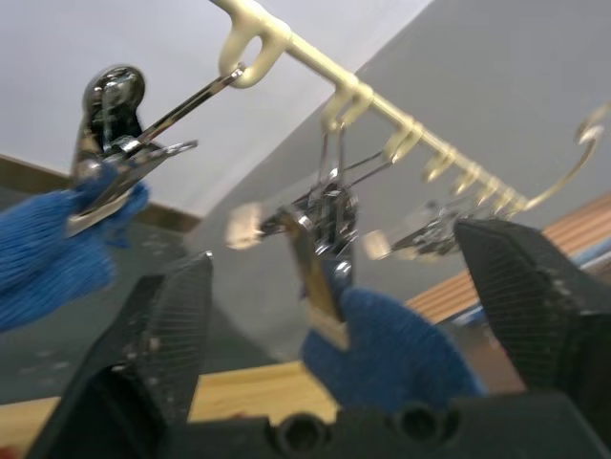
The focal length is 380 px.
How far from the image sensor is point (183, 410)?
76mm

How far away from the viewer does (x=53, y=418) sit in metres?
0.060

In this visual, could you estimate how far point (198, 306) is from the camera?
9.5cm

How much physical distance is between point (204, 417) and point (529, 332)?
30.1cm

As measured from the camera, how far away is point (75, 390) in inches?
2.47

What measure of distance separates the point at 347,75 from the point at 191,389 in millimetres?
163

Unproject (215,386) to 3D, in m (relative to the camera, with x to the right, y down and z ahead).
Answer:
(-0.084, 0.143, 0.338)

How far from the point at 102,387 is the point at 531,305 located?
81 millimetres

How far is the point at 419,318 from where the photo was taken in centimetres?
13.3

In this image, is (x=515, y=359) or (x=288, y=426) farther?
(x=515, y=359)

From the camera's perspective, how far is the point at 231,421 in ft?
0.192

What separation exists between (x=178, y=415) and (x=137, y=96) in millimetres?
143

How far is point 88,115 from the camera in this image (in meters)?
0.163

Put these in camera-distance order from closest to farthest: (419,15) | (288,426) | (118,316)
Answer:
(288,426)
(118,316)
(419,15)

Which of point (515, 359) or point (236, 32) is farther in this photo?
point (236, 32)

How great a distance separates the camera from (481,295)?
9.2 cm

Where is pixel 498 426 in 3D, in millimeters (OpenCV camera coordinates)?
(25, 27, 50)
